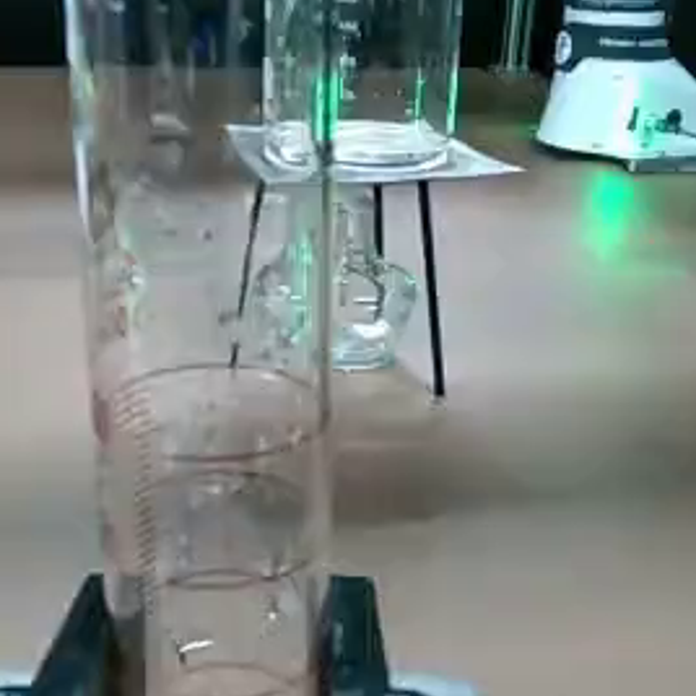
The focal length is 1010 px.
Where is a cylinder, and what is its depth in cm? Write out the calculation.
Location: (209, 325)
Endpoints: (92, 398), (325, 398)
Apparent size = 325 − 92 = 233 px
Actual size ≈ 2.9 cm
Depth = focal length × actual size ÷ apparent size = 1010 × 2.9 ÷ 233 = 12.6 cm
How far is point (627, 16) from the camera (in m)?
1.086
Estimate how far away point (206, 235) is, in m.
0.116
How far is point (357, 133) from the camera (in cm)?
55.1
